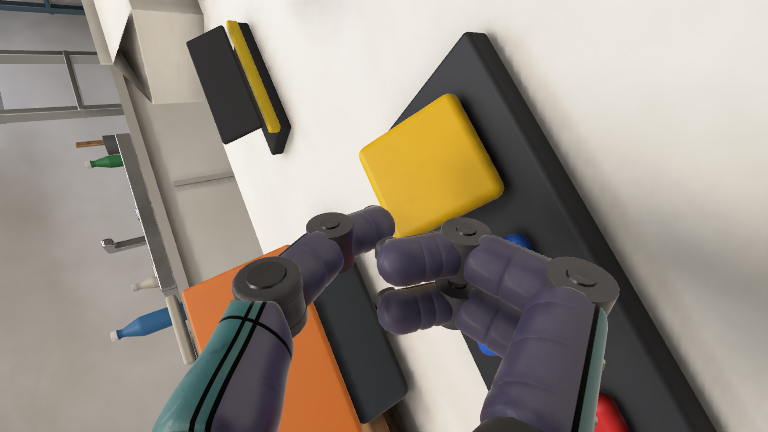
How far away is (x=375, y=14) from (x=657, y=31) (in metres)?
0.122

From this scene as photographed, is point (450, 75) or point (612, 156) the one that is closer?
point (612, 156)

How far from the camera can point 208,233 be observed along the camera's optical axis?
45.15 inches

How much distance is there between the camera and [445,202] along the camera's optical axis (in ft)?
0.373

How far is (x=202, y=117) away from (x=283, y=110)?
4.047 ft

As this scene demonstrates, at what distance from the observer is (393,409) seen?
265 mm

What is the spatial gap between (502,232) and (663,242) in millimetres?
45

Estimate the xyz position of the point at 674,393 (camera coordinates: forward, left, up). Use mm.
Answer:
(88, -79, -48)

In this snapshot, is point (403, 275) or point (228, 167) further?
point (228, 167)

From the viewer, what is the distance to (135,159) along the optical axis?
1272 millimetres

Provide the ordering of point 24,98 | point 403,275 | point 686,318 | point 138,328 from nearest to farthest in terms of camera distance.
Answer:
point 403,275 < point 686,318 < point 138,328 < point 24,98

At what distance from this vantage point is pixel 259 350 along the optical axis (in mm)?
52

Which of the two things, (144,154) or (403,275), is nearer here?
(403,275)

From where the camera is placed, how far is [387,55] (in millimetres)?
162

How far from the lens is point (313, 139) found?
258 mm

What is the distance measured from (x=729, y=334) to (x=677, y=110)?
2.33 inches

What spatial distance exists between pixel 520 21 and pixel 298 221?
278 mm

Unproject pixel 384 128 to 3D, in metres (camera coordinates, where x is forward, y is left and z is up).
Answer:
(0.179, 0.000, 0.048)

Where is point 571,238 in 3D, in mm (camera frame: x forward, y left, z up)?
(98, -57, -7)

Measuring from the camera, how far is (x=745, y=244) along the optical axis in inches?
3.03

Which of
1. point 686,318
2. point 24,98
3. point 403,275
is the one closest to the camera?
point 403,275

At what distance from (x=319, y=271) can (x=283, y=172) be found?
286 mm

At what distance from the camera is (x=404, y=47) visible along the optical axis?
0.496ft
